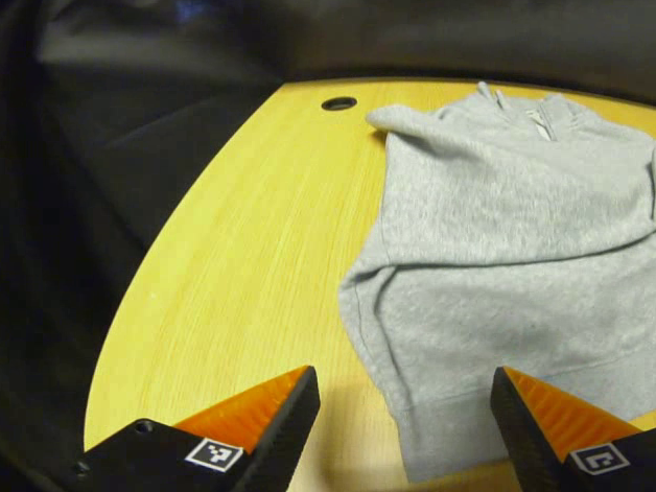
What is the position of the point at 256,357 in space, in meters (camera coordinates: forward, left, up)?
(0.212, 0.052, -0.084)

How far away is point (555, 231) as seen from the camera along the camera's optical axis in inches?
7.84

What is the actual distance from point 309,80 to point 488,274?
20.47 inches

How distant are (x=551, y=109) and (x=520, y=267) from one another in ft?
1.029

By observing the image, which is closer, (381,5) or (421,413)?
(421,413)

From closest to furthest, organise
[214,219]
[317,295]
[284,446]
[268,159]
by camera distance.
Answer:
[284,446], [317,295], [214,219], [268,159]

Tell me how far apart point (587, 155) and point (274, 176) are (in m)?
0.344

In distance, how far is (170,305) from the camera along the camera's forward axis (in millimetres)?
258

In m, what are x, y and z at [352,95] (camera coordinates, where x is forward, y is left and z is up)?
(0.489, -0.028, 0.273)

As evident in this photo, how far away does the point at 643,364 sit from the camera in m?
0.129

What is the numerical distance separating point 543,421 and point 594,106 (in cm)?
58.4

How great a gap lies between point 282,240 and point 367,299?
0.353 feet

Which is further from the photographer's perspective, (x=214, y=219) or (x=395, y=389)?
(x=214, y=219)

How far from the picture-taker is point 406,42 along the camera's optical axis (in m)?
0.421

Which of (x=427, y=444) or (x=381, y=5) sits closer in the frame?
(x=427, y=444)

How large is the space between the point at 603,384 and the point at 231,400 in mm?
202

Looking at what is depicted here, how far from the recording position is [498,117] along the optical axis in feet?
1.126

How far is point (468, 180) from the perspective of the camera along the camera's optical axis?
0.238 m

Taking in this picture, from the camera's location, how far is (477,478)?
127 mm

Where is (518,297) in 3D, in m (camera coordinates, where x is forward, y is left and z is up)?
(0.188, -0.121, -0.039)

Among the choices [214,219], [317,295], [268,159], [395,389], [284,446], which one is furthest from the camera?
[268,159]

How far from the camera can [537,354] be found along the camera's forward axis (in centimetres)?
16.1

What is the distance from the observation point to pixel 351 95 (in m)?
0.489
